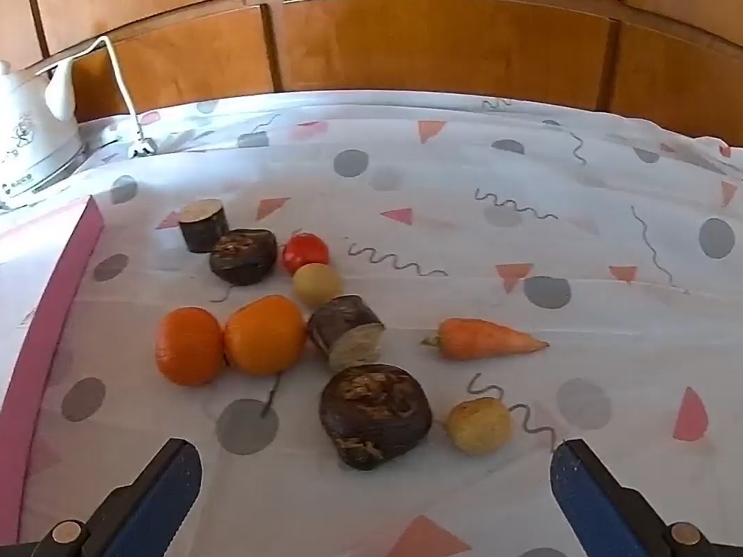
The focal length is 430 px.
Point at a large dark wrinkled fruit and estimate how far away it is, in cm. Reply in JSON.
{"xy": [374, 411], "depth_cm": 16.9}
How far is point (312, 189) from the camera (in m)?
0.337
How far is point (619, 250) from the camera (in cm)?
27.6
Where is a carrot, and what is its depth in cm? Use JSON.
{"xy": [462, 339], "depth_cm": 20.6}
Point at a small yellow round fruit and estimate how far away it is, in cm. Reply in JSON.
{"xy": [478, 424], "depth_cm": 16.7}
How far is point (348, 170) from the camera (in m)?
0.350
